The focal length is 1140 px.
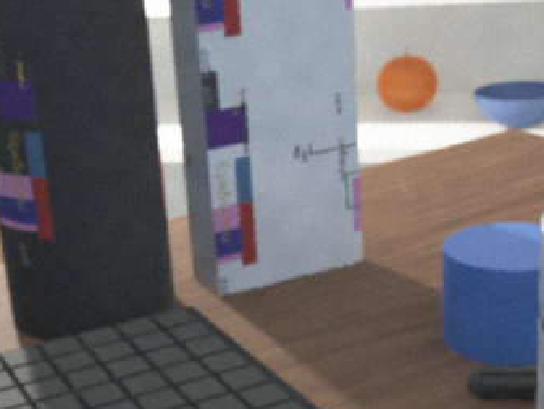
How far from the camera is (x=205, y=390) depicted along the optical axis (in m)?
0.470

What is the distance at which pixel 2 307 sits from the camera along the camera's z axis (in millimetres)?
613

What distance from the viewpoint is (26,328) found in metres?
0.573

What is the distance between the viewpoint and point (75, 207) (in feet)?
1.774

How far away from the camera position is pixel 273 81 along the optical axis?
59.1 cm

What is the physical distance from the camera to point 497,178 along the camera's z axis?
2.550ft

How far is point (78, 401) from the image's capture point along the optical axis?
473 mm

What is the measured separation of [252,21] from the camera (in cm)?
57.7

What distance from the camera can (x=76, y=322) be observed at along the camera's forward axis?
55.9 cm
